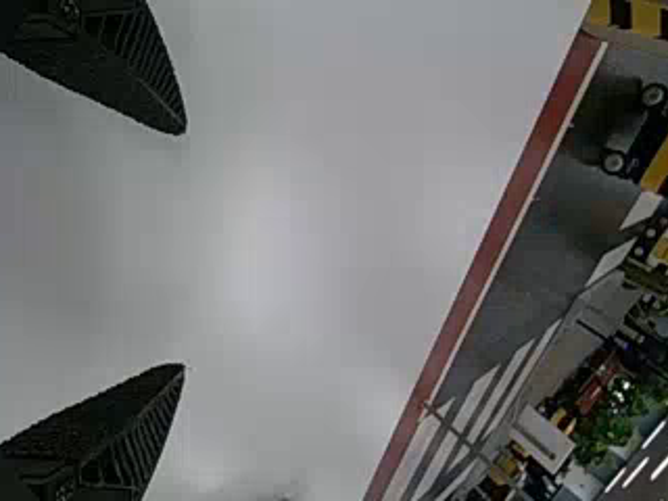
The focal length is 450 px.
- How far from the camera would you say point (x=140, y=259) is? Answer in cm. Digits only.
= 23.6
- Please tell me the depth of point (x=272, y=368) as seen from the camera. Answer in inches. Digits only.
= 14.5
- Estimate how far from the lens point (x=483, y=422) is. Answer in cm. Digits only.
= 532.3
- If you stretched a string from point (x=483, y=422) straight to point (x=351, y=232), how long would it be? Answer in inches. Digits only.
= 223.9
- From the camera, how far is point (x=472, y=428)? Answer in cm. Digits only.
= 508.3
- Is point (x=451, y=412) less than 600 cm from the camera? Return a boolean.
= True
